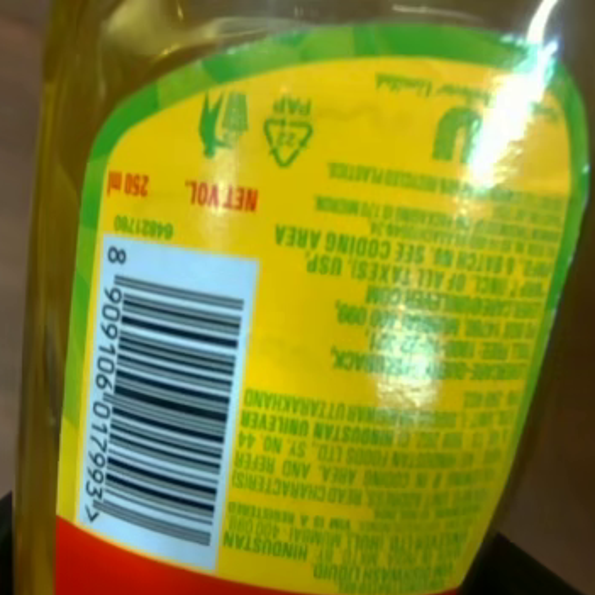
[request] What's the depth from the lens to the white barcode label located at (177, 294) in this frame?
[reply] That's 2.2 in.
